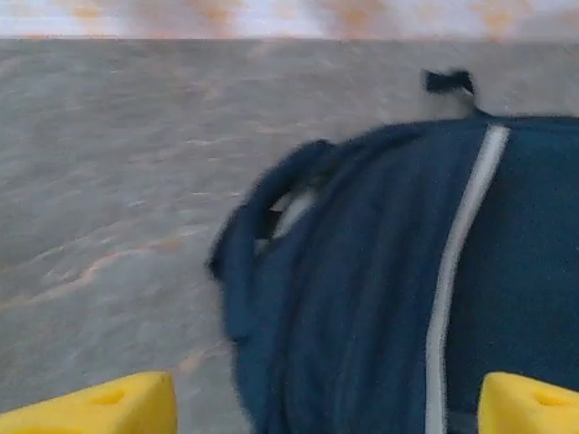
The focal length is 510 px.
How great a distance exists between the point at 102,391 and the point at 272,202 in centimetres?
26.5

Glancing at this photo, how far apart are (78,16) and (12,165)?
188 millimetres

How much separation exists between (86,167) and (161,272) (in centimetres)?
13.7

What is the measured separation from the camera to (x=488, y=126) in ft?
1.072

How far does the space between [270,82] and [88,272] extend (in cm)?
24.1

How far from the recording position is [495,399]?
84 mm

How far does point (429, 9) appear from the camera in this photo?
0.488 m

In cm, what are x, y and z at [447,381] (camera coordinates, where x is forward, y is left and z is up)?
(24.2, -7.7, -8.0)

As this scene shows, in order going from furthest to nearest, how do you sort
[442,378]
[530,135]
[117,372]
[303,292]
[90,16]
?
[90,16] > [117,372] > [530,135] > [303,292] > [442,378]

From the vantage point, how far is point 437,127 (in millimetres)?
329

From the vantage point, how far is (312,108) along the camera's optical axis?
1.551 feet

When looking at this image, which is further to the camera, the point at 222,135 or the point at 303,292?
the point at 222,135

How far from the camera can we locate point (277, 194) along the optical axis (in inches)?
13.73

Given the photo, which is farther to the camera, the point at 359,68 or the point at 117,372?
the point at 359,68

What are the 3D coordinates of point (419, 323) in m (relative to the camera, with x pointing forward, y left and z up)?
(0.256, -0.066, -0.054)

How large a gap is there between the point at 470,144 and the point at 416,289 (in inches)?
4.36

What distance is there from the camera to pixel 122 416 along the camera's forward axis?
7.5 cm

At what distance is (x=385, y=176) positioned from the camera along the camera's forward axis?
0.306 m

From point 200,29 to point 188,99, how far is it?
0.099 metres

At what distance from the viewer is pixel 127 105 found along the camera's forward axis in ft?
1.641

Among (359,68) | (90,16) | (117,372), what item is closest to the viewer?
(117,372)

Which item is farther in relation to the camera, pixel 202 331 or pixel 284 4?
pixel 284 4

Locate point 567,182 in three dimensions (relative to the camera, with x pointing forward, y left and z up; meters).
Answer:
(0.282, -0.162, 0.020)
